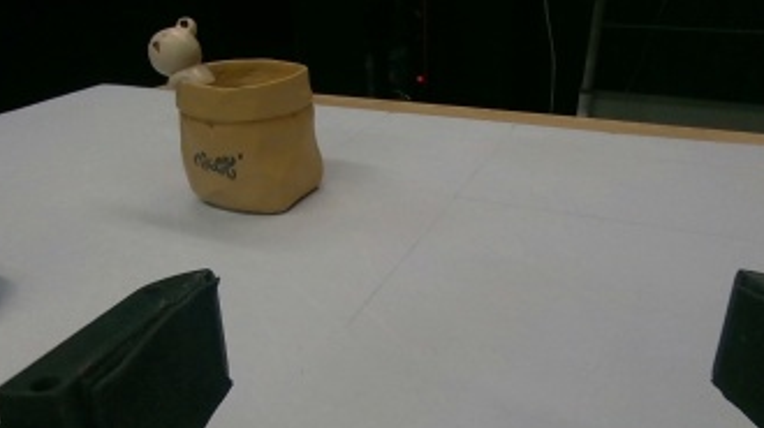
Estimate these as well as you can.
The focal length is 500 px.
Prompt: Give the depth of the pot relative to the camera. I need it in cm.
Response: 28 cm

Prompt: Find the true width of the pot. I need it in cm.
Response: 8 cm

